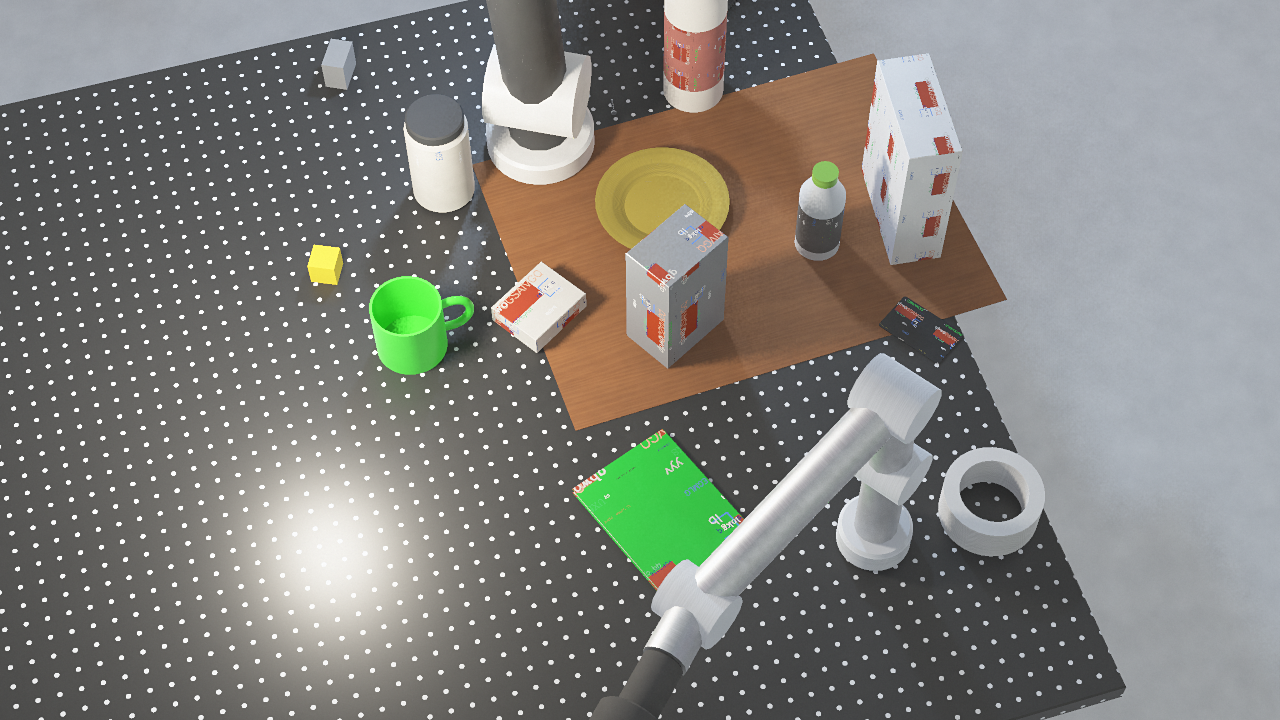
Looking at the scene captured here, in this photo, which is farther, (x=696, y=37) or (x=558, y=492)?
(x=696, y=37)

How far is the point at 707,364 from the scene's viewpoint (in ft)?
7.792

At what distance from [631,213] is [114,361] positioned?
63.5 cm

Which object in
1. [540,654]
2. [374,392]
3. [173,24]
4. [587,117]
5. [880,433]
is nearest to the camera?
[880,433]

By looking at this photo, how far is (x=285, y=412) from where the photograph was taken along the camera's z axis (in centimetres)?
234.3

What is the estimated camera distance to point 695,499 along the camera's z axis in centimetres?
227.0

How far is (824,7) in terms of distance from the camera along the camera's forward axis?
3.731m

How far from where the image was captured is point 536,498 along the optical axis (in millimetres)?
2282

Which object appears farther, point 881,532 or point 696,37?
point 696,37

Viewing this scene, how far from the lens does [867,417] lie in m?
1.964

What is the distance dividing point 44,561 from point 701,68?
0.964 meters

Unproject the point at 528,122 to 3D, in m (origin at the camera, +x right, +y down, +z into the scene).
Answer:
(-0.132, -0.282, 2.435)

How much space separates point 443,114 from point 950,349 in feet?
2.136

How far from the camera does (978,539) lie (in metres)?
2.217

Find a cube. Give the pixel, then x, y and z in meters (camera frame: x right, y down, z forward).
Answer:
[325, 264], at (-0.370, -0.112, 2.414)

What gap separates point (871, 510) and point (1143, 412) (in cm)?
124.9

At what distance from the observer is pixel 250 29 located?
3.705m

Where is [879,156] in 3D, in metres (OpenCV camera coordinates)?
(0.282, -0.240, 2.418)
